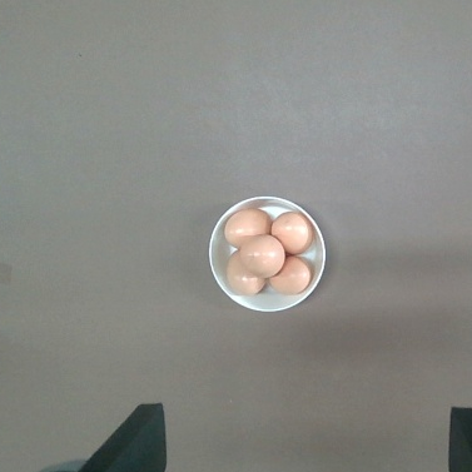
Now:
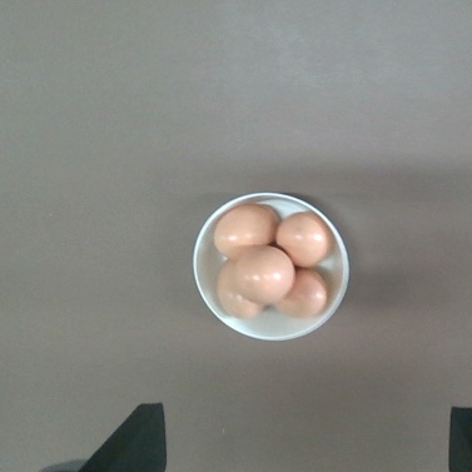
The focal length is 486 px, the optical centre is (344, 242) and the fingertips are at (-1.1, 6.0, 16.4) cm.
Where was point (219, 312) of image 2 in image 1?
[228, 291]
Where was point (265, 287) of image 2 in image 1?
[263, 262]
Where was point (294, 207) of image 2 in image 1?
[285, 209]
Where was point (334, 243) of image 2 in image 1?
[315, 235]
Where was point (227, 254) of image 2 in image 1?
[234, 243]
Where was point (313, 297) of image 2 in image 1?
[300, 276]
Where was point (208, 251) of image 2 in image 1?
[220, 243]
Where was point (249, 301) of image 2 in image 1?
[251, 276]
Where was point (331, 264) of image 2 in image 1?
[313, 253]
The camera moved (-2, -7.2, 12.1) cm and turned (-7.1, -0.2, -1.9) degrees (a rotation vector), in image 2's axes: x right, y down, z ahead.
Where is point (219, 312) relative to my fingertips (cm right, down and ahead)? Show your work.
In image 1: (228, 291)
Lens distortion: small
Without the rotation = (228, 291) rotated by (7.1, 0.2, 1.9) degrees = (230, 227)
Disparity in y = 227 - 312 = -85 px
Pixels from centre = 227 - 242 = -15 px
Depth = (focal length * move down - pixels from centre * move ahead) / disparity = (486 * (-7.2) - (-15) * 12.1) / (-85) = (-3499.2 - (-181.5)) / (-85) = -3317.7 / (-85) = 39.0 cm
Right of the camera = (x - centre x) * depth / focal length = (219 - 344) * 39.0 / 486 = -10.0 cm
Down from the camera = (y - centre y) * depth / focal length = (312 - 242) * 39.0 / 486 = 5.6 cm
From the fingertips = (right, down, depth) - fingertips = (-10.0, 5.6, 39.0) - (-1.1, 6.0, 16.4) = (-8.9, -0.4, 22.6) cm
Between the fingers? no
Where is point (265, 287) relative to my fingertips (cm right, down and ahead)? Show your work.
In image 1: (263, 262)
Lens distortion: small
Without the rotation = (263, 262) rotated by (7.1, 0.2, 1.9) degrees = (265, 199)
Disparity in y = 199 - 287 = -88 px
Pixels from centre = 199 - 242 = -43 px
Depth = (focal length * move down - pixels from centre * move ahead) / disparity = (486 * (-7.2) - (-43) * 12.1) / (-88) = (-3499.2 - (-520.3)) / (-88) = -2978.9 / (-88) = 33.9 cm
Right of the camera = (x - centre x) * depth / focal length = (265 - 344) * 33.9 / 486 = -5.5 cm
Down from the camera = (y - centre y) * depth / focal length = (287 - 242) * 33.9 / 486 = 3.1 cm
From the fingertips = (right, down, depth) - fingertips = (-5.5, 3.1, 33.9) - (-1.1, 6.0, 16.4) = (-4.4, -2.9, 17.5) cm
Between the fingers? no
